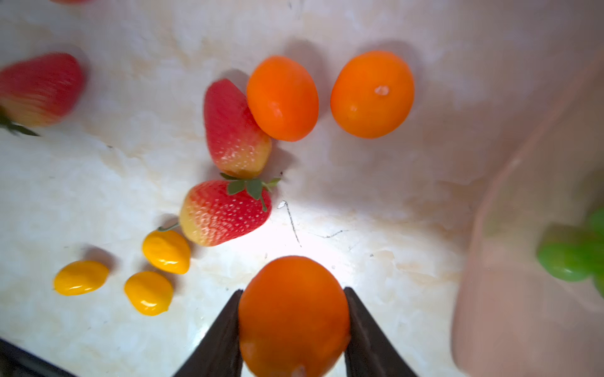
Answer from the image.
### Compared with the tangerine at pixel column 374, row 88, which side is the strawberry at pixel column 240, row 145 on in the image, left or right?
left

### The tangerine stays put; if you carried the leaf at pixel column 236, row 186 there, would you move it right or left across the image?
right

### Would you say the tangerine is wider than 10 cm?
no

